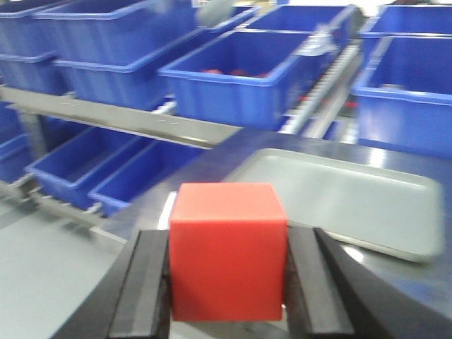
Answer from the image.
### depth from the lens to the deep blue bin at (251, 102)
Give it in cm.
91.9 centimetres

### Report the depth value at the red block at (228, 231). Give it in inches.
4.0 inches

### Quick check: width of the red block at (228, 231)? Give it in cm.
3.4 centimetres

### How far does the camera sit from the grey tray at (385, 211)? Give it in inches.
22.3 inches

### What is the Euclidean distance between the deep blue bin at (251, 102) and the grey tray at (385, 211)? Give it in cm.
46.2 centimetres

